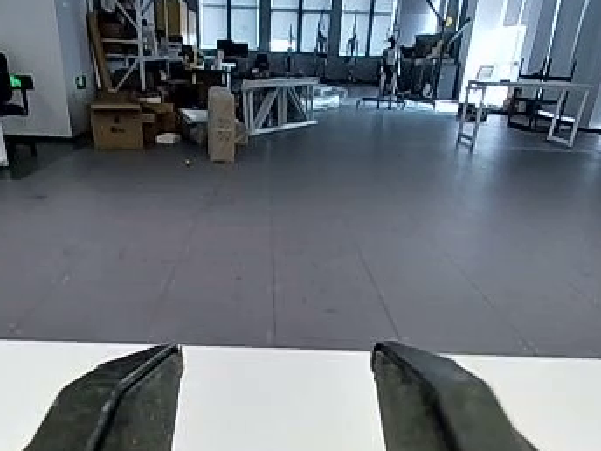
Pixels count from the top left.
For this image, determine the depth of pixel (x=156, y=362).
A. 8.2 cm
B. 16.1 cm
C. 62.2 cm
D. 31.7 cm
A
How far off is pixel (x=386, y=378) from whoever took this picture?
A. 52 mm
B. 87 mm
B
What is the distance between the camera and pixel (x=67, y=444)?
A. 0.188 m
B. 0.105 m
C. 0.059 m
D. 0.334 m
C
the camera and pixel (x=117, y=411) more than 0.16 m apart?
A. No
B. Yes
A
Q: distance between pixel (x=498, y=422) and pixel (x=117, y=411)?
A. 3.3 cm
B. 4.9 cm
B
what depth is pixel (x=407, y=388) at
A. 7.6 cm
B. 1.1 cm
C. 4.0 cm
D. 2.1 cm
A
